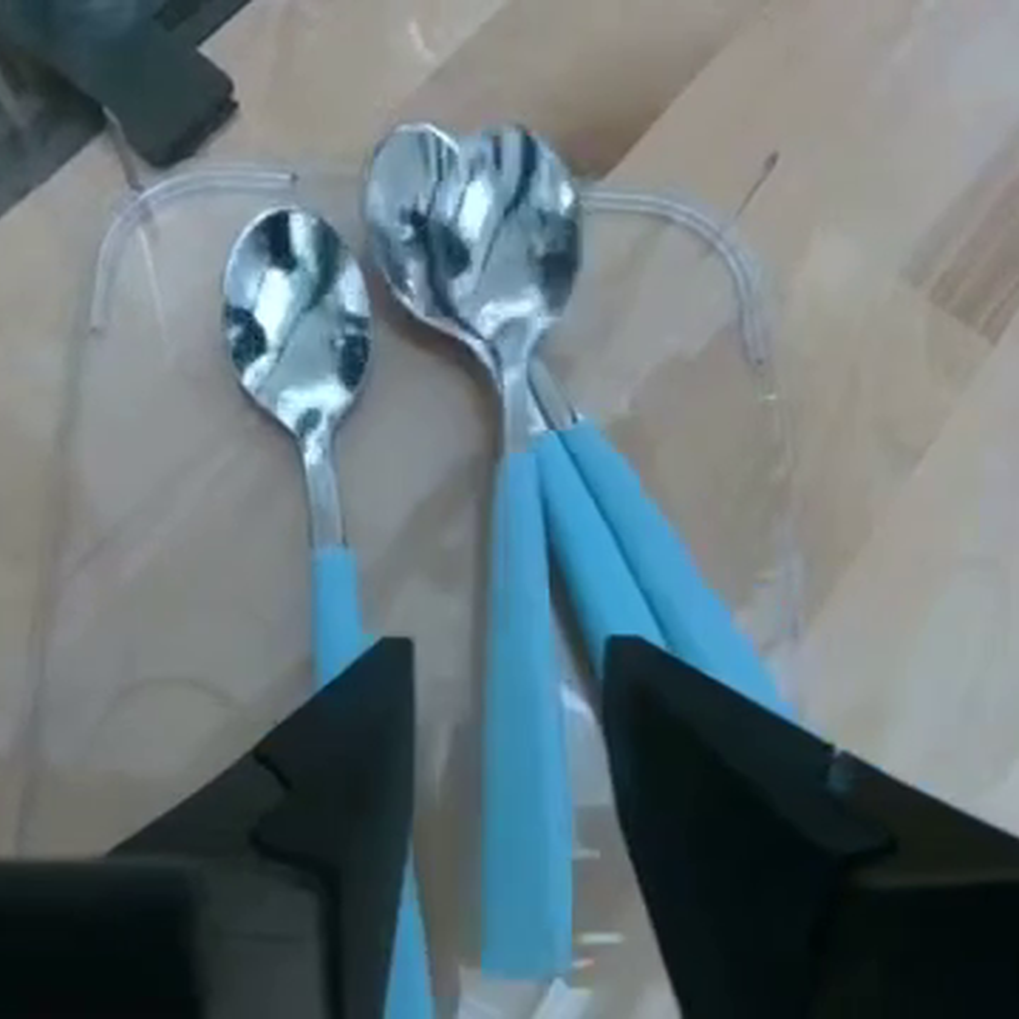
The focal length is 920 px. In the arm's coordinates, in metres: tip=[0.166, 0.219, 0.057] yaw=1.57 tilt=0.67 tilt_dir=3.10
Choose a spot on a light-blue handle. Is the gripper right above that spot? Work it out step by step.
Light-blue handle: pixel (522, 706)
Where the gripper would land: (475, 706)
Offset right in the picture ≈ 0.006 m
Offset up in the picture ≈ 0.000 m
Picture right, in the arm's axes = (cos(yaw), sin(yaw)) = (cos(1.57), sin(1.57)) = (0.001, 1.000)
Picture up, in the arm's axes = (-sin(yaw), cos(yaw)) = (-1.000, 0.001)
Move = offset right × picture right + offset up × picture up = 0.006 × (0.001, 1.000) + 0.000 × (-1.000, 0.001) = (0.000, 0.006) m
New position = tip + move = (0.166, 0.219) + (0.000, 0.006) = (0.166, 0.225) m
Length of the move = √(0.000² + 0.006²) = 0.006 m
Lined up (within 0.02 m)? 0.006 < 0.02, so yes
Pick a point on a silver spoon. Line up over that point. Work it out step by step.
Silver spoon: pixel (295, 298)
Where the gripper would land: (475, 706)
Offset right in the picture ≈ -0.034 m
Offset up in the picture ≈ 0.081 m
Picture right, in the arm's axes = (cos(yaw), sin(yaw)) = (cos(1.57), sin(1.57)) = (0.001, 1.000)
Picture up, in the arm's axes = (-sin(yaw), cos(yaw)) = (-1.000, 0.001)
Move = offset right × picture right + offset up × picture up = -0.034 × (0.001, 1.000) + 0.081 × (-1.000, 0.001) = (-0.081, -0.034) m
New position = tip + move = (0.166, 0.219) + (-0.081, -0.034) = (0.085, 0.185) m
Length of the move = √((-0.081)² + (-0.034)²) = 0.088 m
Lined up before moving (within 0.02 m)? 0.088 ≥ 0.02, so no
